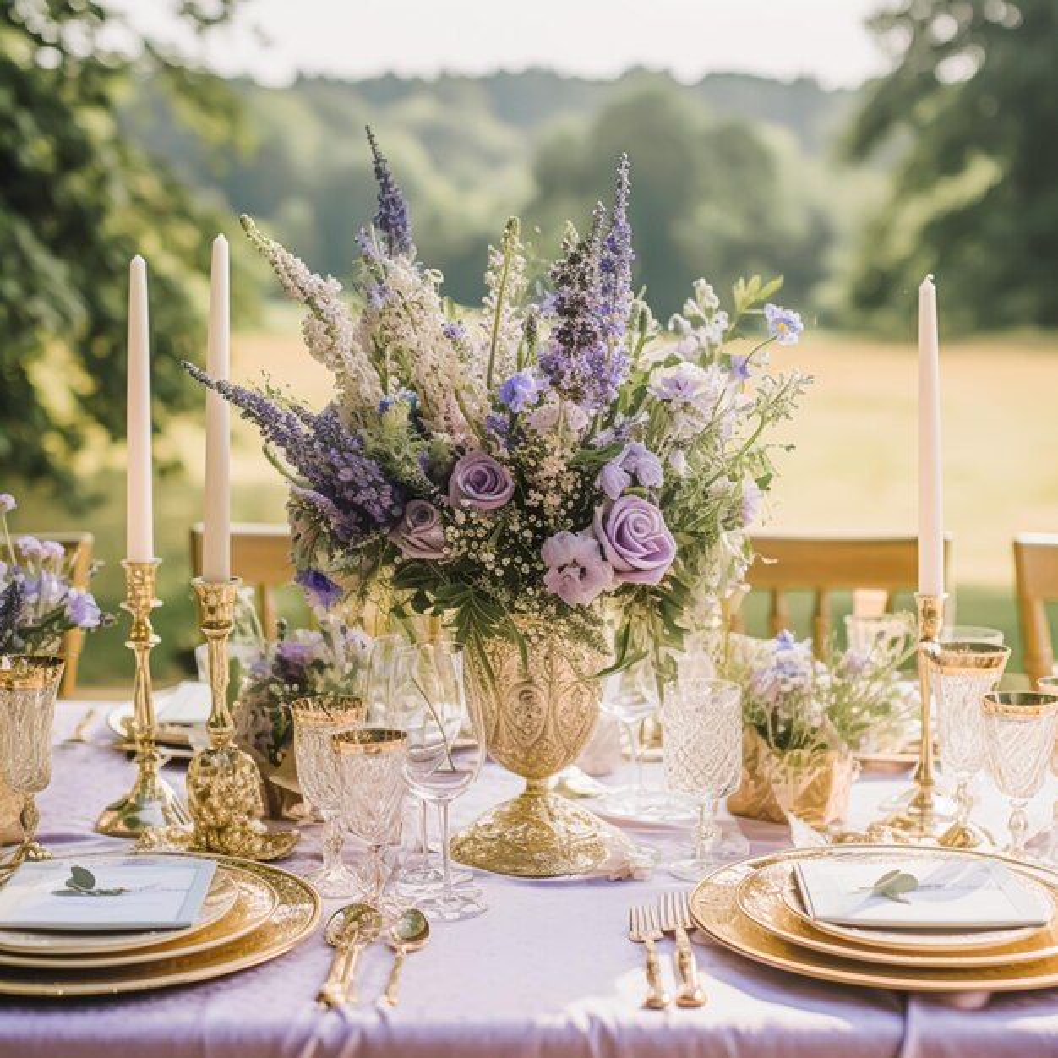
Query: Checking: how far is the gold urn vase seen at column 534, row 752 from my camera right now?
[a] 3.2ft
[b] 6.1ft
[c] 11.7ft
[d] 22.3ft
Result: b
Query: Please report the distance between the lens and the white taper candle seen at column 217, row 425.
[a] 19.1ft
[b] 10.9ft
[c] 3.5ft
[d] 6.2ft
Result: d
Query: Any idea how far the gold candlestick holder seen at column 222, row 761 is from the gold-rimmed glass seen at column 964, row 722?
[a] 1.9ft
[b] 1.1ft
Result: a
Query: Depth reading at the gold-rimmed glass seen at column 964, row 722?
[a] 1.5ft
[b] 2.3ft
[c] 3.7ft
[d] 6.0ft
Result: d
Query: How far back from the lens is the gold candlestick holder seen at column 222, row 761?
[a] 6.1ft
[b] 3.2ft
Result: a
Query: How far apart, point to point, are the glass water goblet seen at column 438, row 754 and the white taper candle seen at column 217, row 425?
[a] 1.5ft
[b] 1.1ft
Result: b
